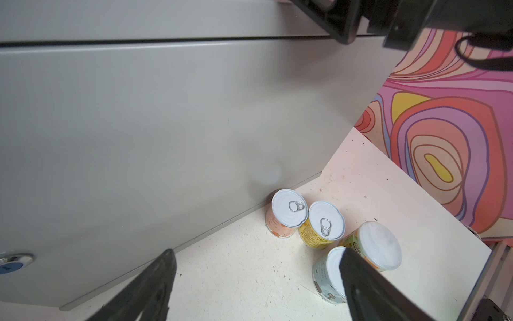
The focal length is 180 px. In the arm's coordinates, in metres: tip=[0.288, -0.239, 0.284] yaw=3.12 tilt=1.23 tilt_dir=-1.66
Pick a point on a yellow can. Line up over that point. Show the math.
Yellow can: at (323, 229)
Going straight down, the gripper lands at: (224, 313)
Error right in the picture: about 0.171 m
Error up in the picture: about 0.114 m
Picture right, in the arm's axes = (cos(yaw), sin(yaw)) = (cos(3.12), sin(3.12)) = (-1.000, 0.022)
Picture up, in the arm's axes = (-sin(yaw), cos(yaw)) = (-0.022, -1.000)
Move = error right * picture right + error up * picture up = 0.171 * (-1.000, 0.022) + 0.114 * (-0.022, -1.000) = (-0.174, -0.110) m
Goal = tip + move = (0.288, -0.239) + (-0.174, -0.110) = (0.114, -0.349) m
Length of the move = sqrt((-0.174)^2 + (-0.110)^2) = 0.206 m
Already lined up (within 0.02 m)? 0.206 >= 0.02, so no
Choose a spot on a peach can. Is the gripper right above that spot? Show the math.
Peach can: at (287, 210)
Going straight down, the gripper lands at: (224, 313)
Error right in the picture: about 0.103 m
Error up in the picture: about 0.144 m
Picture right, in the arm's axes = (cos(yaw), sin(yaw)) = (cos(3.12), sin(3.12)) = (-1.000, 0.022)
Picture up, in the arm's axes = (-sin(yaw), cos(yaw)) = (-0.022, -1.000)
Move = error right * picture right + error up * picture up = 0.103 * (-1.000, 0.022) + 0.144 * (-0.022, -1.000) = (-0.106, -0.142) m
Goal = tip + move = (0.288, -0.239) + (-0.106, -0.142) = (0.182, -0.381) m
Length of the move = sqrt((-0.106)^2 + (-0.142)^2) = 0.177 m
Lined up (within 0.02 m)? 0.177 >= 0.02, so no
